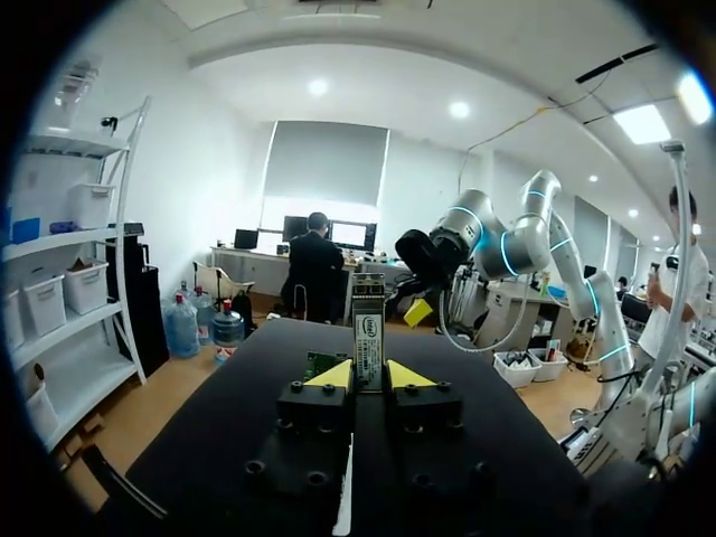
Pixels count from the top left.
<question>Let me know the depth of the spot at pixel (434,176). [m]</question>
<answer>2.952</answer>
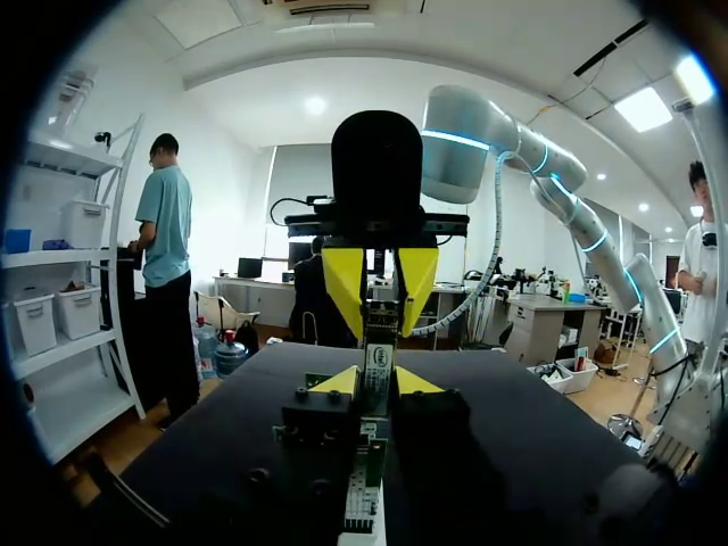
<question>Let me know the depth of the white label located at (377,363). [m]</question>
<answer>0.100</answer>
